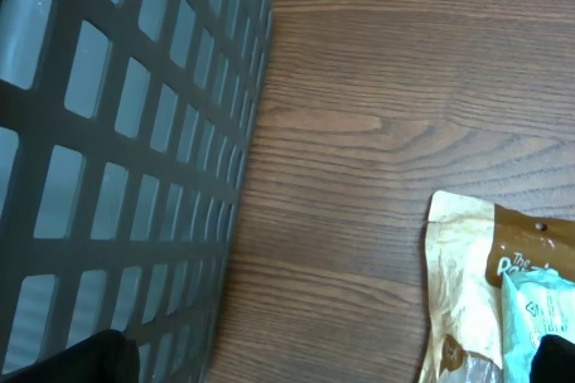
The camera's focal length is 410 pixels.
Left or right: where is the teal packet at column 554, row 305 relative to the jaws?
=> right
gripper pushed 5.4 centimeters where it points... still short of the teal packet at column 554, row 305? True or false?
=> true
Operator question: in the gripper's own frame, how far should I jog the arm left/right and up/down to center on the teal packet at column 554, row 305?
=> 13.8 centimeters to the right, 8.8 centimeters down
